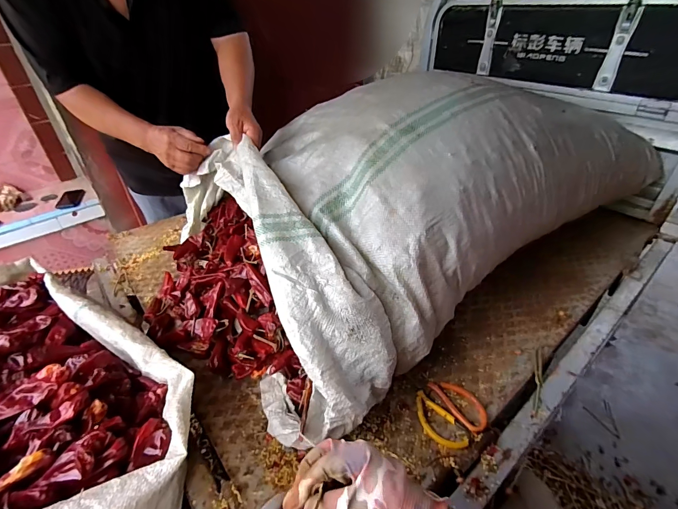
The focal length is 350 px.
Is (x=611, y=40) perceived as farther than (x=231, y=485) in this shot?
Yes

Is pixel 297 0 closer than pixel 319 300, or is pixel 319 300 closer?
pixel 319 300

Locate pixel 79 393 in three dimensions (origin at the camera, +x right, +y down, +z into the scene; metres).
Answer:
(-0.327, 0.175, 0.437)

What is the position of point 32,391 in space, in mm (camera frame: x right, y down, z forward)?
(-398, 178, 450)

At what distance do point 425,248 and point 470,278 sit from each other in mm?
121

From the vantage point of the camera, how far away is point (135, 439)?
409 mm

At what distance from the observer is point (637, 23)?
0.73 meters

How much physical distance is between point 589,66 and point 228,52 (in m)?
0.85

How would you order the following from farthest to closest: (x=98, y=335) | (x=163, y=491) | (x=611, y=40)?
1. (x=611, y=40)
2. (x=98, y=335)
3. (x=163, y=491)

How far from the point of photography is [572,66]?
2.819 ft

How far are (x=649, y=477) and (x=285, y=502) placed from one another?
3.331 ft

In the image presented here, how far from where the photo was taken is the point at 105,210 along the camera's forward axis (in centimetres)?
137.0

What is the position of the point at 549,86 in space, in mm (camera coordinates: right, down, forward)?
(560, -445, 915)

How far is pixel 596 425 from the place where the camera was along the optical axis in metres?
0.97

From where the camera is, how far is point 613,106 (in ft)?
2.71

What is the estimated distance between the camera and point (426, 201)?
0.55 metres

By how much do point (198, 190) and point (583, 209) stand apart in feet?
2.84

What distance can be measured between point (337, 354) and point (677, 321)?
1.33 m

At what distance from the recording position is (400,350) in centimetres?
53.2

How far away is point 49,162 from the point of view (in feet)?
4.65

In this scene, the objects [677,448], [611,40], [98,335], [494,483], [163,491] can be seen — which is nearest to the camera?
[163,491]

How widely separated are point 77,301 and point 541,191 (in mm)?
859

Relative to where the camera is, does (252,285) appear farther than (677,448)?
No
